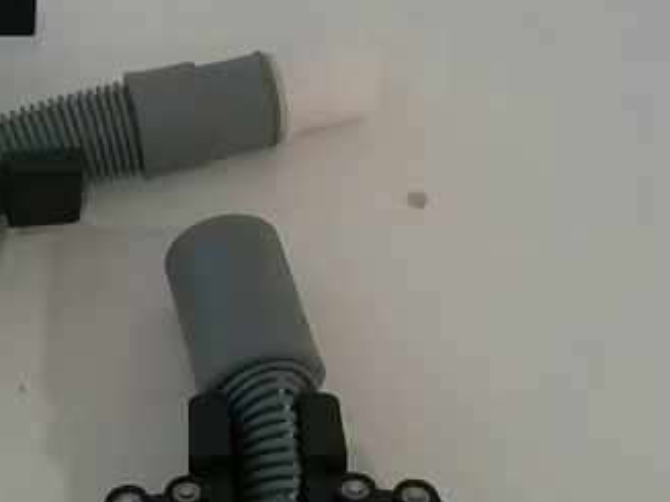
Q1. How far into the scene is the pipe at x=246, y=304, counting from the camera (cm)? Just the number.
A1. 17.2

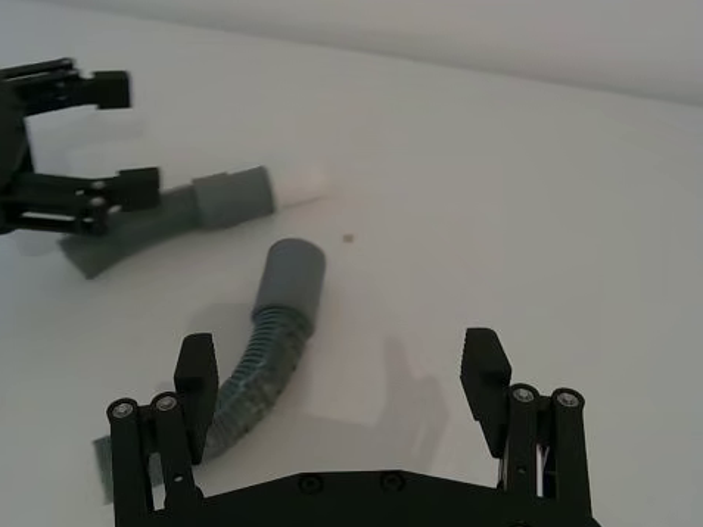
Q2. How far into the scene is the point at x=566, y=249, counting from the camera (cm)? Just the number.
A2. 28.1

